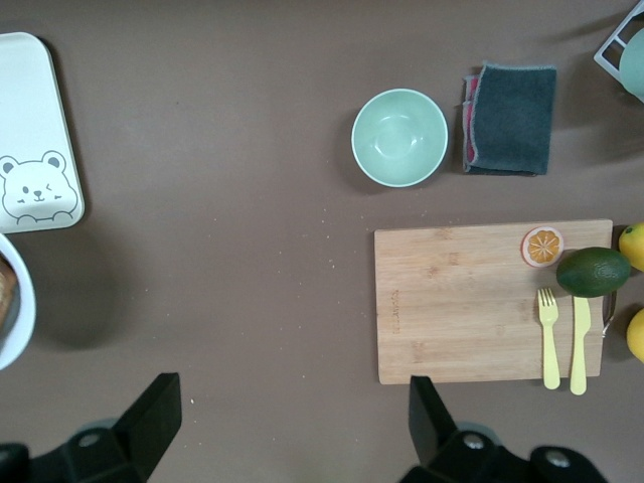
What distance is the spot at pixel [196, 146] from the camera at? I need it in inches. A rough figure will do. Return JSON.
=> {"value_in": 22}
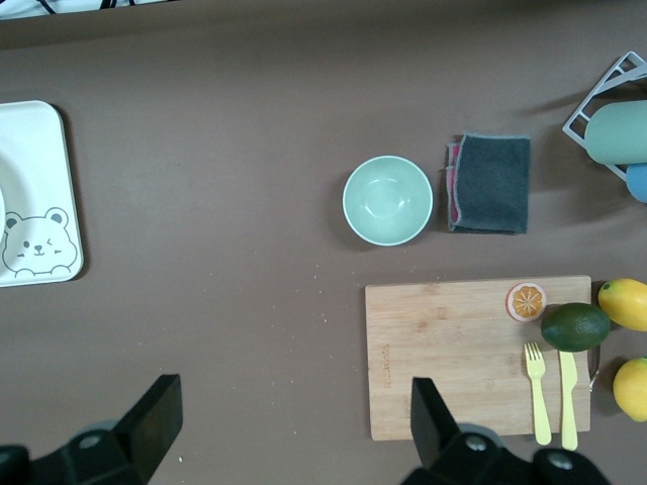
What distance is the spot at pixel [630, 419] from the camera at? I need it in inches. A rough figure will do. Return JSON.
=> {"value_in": 23}
